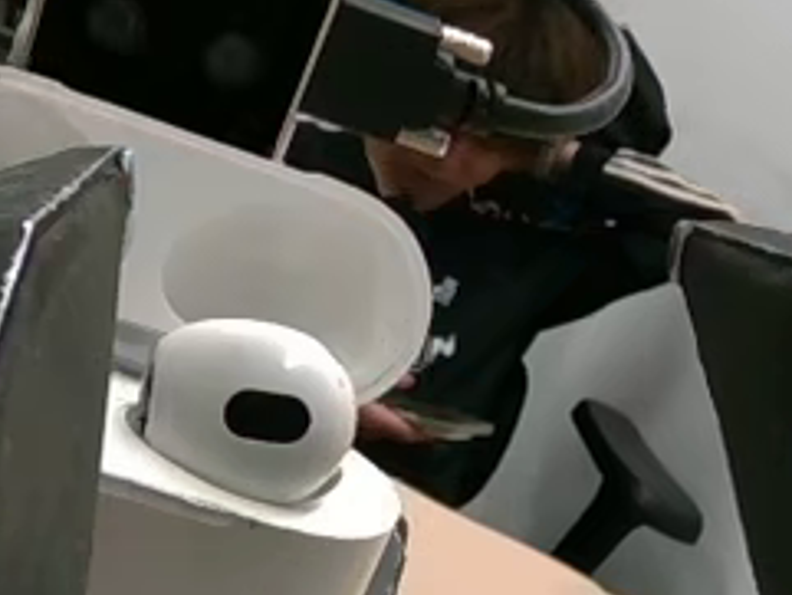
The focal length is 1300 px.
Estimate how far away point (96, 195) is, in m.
0.090
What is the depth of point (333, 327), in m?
0.176
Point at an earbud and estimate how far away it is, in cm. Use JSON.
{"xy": [241, 405], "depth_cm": 14.1}
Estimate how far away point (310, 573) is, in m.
0.133
